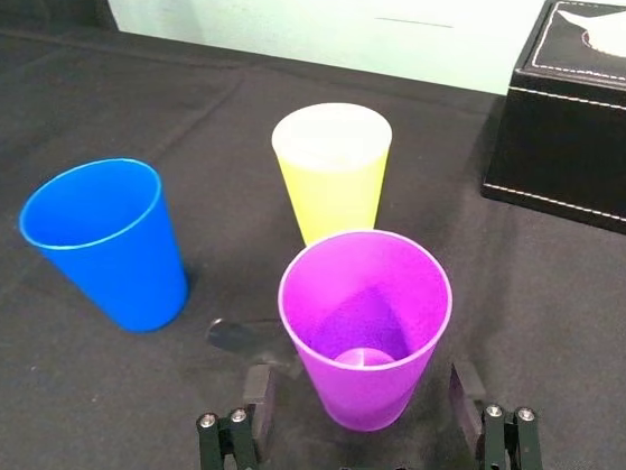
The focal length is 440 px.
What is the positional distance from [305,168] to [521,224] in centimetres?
16.3

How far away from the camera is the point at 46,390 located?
0.775 feet

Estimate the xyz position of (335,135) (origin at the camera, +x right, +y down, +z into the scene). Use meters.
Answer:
(0.014, -0.060, 0.264)

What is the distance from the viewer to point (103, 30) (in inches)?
23.01

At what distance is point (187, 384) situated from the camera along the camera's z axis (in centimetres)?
23.2

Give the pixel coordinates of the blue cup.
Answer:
[105,239]

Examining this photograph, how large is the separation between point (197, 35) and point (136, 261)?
0.786 meters

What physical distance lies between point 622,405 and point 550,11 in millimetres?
256

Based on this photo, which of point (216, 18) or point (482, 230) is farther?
point (216, 18)

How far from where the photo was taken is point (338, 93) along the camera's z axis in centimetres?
42.7

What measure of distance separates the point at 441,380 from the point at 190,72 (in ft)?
1.347

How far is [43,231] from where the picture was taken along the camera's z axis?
0.218m

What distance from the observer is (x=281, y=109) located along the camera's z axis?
1.363 feet

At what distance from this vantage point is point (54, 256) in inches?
7.74

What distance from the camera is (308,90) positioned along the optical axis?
0.434 meters

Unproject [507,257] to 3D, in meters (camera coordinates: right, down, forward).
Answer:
(0.123, 0.014, 0.272)

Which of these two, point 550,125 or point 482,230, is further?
point 482,230

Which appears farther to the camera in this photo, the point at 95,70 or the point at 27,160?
the point at 95,70
